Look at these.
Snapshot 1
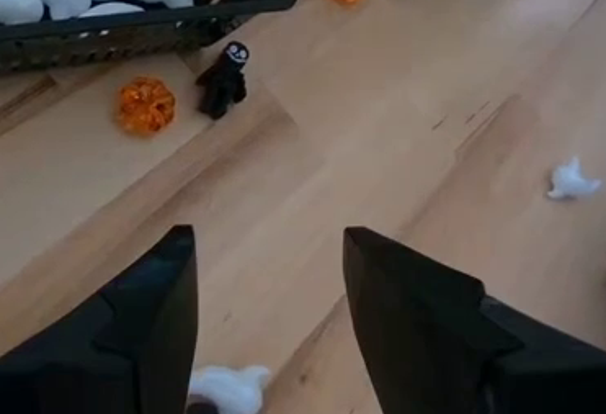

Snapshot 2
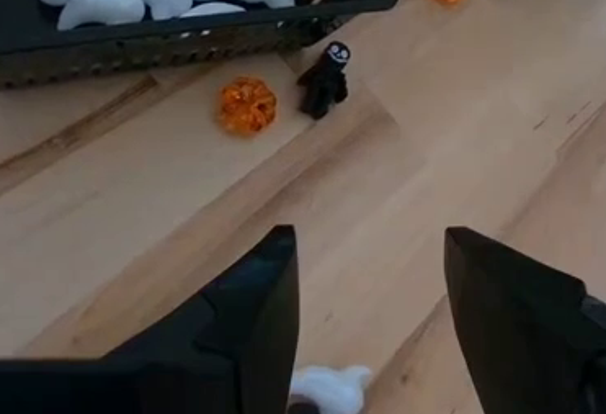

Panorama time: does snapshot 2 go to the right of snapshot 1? no
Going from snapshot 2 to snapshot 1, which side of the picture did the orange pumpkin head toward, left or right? left
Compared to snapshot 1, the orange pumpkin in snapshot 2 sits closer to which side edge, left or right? right
